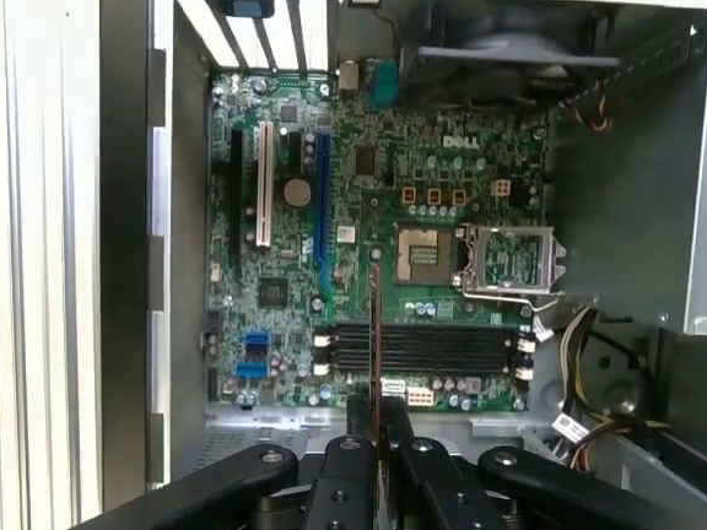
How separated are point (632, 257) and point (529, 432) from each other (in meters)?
0.171

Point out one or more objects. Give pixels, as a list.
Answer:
- ram (376, 335)

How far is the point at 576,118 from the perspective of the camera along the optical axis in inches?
12.59

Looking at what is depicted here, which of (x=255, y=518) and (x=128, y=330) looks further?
(x=128, y=330)

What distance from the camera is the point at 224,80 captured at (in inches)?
13.65

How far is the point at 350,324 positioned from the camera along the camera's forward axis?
0.357m

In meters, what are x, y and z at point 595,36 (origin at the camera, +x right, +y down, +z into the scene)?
(0.110, -0.104, 0.223)

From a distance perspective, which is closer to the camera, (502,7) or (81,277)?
(502,7)

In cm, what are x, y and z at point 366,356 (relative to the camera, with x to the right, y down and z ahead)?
(0.9, 6.8, 36.1)

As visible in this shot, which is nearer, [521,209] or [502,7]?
[502,7]

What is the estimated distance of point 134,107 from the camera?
0.195 metres

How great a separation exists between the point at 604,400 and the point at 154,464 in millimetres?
343

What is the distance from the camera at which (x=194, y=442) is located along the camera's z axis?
0.337 meters

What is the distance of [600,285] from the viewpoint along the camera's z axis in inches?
11.71

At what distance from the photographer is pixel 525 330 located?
36.9 centimetres

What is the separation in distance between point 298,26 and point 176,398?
0.234 m

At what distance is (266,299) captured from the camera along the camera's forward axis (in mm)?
359

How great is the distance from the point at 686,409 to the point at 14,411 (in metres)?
0.508
